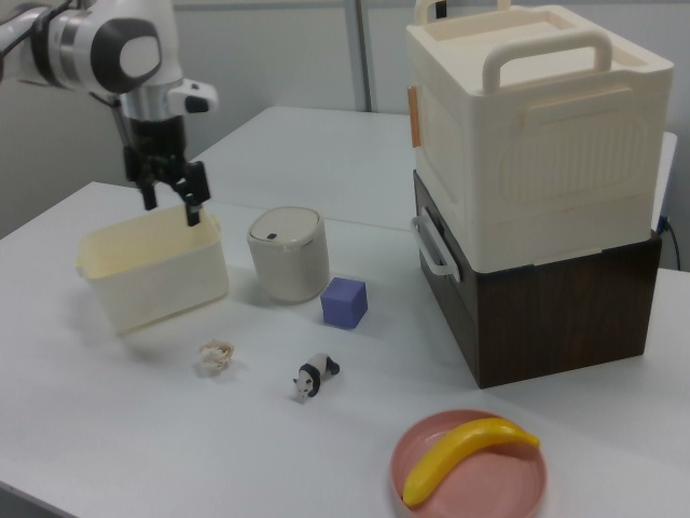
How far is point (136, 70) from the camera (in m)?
0.802
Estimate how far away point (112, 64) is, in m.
0.774
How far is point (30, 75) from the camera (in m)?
0.811
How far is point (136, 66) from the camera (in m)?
0.801
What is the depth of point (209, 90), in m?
0.928
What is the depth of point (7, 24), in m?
0.789
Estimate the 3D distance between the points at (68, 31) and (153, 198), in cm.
31.8
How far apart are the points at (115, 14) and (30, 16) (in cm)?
10.8
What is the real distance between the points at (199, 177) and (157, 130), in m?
0.088
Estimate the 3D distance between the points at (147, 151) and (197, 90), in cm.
11.3
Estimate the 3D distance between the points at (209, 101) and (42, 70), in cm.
21.3
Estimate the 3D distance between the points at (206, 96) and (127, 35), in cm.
15.1
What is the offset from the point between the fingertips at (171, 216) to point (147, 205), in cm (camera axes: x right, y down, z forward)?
-4.1, -1.8, 0.9
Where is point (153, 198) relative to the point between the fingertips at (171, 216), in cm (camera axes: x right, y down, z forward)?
-3.3, -3.0, 1.6
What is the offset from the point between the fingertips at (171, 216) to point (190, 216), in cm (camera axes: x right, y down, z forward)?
3.7, 0.2, -3.7
